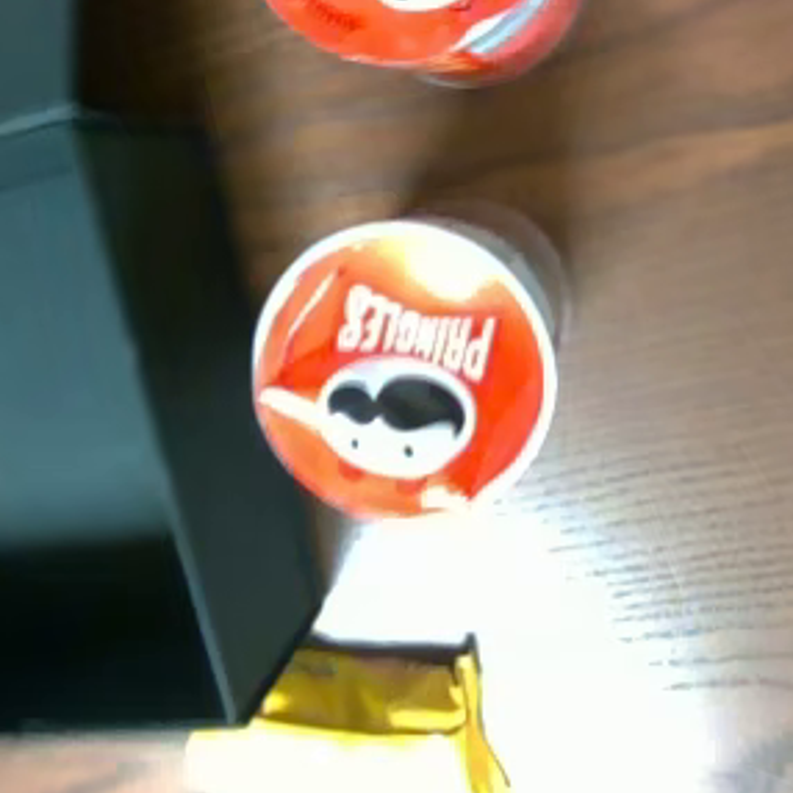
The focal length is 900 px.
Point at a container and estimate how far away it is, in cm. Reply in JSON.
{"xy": [411, 317], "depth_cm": 20.5}
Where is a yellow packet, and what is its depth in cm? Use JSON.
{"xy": [367, 711], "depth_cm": 31.8}
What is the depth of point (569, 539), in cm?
30.8
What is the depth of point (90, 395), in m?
0.339
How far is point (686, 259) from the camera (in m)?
0.277
